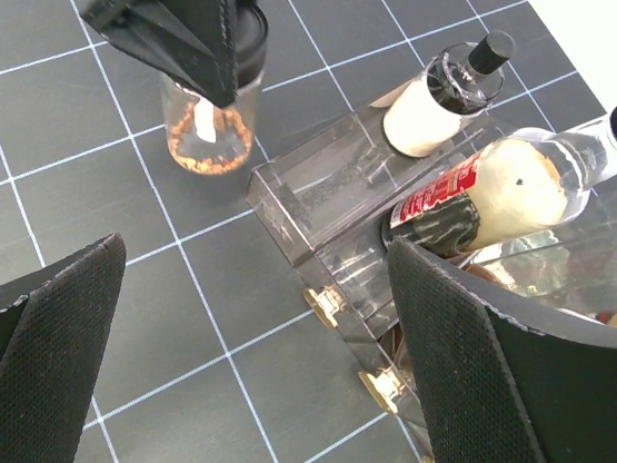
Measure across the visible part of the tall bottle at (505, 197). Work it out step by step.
Real size ≈ 6.4 cm
Opposite edges: (490, 145), (517, 236)
Size in the image = √((517 - 490)² + (236 - 145)²) = 95 px
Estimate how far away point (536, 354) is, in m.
0.070
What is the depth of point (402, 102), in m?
0.406
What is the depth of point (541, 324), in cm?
7.7
